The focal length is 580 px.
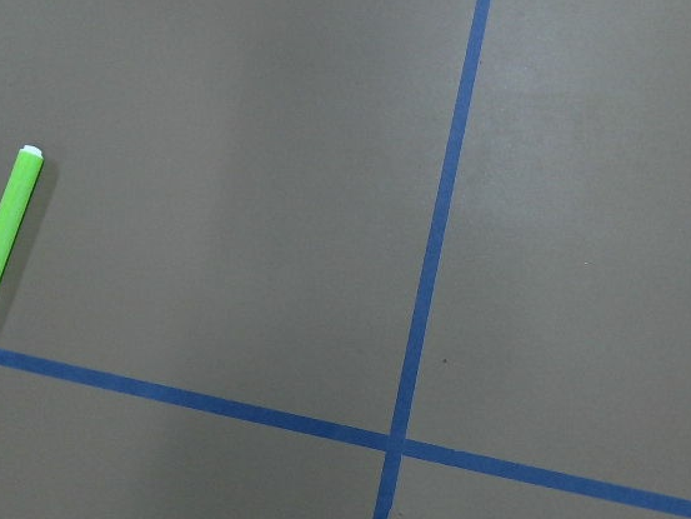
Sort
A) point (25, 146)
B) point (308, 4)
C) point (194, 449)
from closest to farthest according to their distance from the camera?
point (194, 449) < point (25, 146) < point (308, 4)

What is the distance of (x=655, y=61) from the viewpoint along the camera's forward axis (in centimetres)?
40.7

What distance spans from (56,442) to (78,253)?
0.122 metres

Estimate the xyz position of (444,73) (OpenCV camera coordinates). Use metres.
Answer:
(0.072, -0.136, 0.414)

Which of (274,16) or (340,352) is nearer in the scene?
(340,352)

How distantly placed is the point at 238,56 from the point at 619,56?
278mm

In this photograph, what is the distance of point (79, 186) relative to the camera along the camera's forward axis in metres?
0.408

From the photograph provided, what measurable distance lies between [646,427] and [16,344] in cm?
41.0

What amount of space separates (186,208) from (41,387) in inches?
5.82

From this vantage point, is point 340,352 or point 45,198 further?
point 45,198

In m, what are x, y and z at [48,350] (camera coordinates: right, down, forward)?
(-0.195, 0.060, 0.386)

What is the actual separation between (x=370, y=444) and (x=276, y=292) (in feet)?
0.377

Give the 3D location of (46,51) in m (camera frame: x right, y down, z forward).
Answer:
(-0.221, -0.154, 0.431)

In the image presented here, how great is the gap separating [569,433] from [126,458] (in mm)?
279

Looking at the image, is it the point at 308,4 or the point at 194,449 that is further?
the point at 308,4

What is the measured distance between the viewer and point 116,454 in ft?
1.215

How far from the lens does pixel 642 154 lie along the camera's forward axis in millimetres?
394

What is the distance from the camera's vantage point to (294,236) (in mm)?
394

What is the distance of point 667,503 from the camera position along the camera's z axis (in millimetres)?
348

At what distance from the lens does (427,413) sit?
36.7cm

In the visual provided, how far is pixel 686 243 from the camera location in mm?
381

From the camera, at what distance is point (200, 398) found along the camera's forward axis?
0.375 meters

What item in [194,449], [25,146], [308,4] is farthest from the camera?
[308,4]
